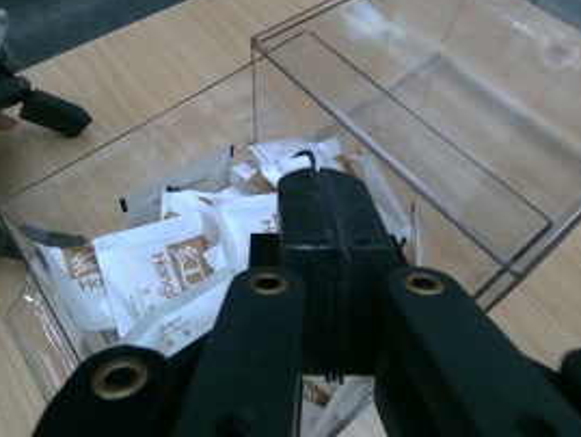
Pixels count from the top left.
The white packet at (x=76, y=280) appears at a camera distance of 8.2 inches.
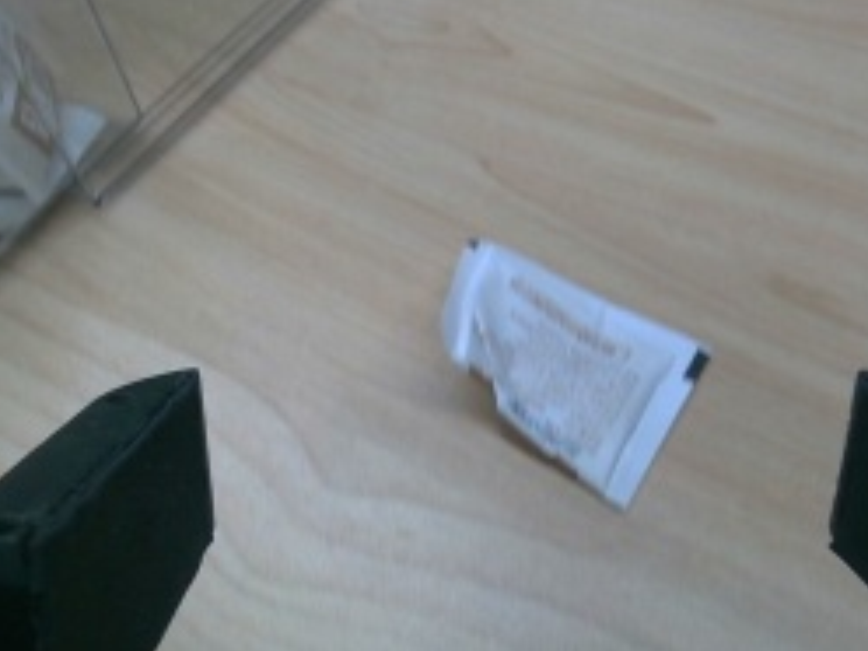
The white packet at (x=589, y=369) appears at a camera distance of 7.4 inches.
